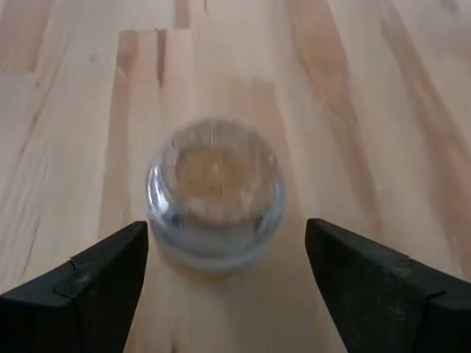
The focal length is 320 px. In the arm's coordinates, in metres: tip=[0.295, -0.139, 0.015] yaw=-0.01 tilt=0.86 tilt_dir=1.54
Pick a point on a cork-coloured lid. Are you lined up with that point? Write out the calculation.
Cork-coloured lid: pixel (215, 191)
Spot straight below the gripper: (223, 234)
Error right in the image: about -0.005 m
Error up in the image: about 0.000 m
Image right, in the arm's axes = (cos(yaw), sin(yaw)) = (cos(-0.01), sin(-0.01)) = (1.000, -0.010)
Image up, in the arm's axes = (-sin(yaw), cos(yaw)) = (0.010, 1.000)
Move = error right * image right + error up * image up = -0.005 * (1.000, -0.010) + 0.000 * (0.010, 1.000) = (-0.005, 0.000) m
Goal = tip + move = (0.295, -0.139) + (-0.005, 0.000) = (0.290, -0.139) m
Length of the move = sqrt((-0.005)^2 + 0.000^2) = 0.005 m
Lined up (within 0.02 m)? 0.005 < 0.02, so yes
